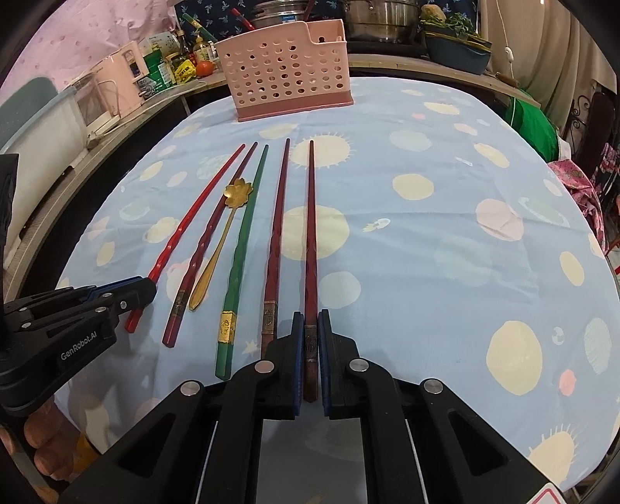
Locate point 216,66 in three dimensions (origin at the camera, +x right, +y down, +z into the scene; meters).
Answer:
(-0.368, -0.747, 0.645)

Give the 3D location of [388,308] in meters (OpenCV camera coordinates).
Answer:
(0.042, 0.026, 0.126)

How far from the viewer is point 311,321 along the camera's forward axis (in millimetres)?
126

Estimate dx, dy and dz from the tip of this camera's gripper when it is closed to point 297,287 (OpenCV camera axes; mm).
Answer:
(-10, -21, 13)

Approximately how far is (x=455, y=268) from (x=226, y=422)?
143 millimetres

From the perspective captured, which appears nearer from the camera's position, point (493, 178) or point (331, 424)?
point (331, 424)

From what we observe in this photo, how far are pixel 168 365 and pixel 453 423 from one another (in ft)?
0.498

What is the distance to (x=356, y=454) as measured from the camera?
8.4cm

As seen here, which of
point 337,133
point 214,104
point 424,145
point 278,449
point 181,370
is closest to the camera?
point 278,449

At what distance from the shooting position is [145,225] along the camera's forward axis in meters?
0.208

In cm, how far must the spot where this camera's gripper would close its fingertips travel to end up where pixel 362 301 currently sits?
3.1

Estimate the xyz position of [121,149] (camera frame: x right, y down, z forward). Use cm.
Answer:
(-49.0, -28.7, 42.1)

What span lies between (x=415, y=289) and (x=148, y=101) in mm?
867

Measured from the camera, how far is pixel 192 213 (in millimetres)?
200

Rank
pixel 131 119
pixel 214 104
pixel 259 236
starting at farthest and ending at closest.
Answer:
pixel 214 104, pixel 131 119, pixel 259 236

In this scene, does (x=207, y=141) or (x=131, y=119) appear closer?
(x=207, y=141)

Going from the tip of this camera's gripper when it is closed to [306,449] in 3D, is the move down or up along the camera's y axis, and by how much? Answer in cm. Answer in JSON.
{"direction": "down", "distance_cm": 5.4}

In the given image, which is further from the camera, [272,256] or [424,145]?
[424,145]

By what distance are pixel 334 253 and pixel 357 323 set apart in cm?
4.9

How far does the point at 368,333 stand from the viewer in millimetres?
120

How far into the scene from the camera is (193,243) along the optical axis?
17.9 centimetres

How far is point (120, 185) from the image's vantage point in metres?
0.293

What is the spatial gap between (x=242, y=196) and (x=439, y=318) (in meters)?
0.172

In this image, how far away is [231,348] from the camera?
123 mm

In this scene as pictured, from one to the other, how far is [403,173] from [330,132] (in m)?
0.110

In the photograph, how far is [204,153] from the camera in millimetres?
275

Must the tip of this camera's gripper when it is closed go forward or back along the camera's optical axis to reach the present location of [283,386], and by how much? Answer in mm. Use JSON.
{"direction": "back", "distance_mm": 57}
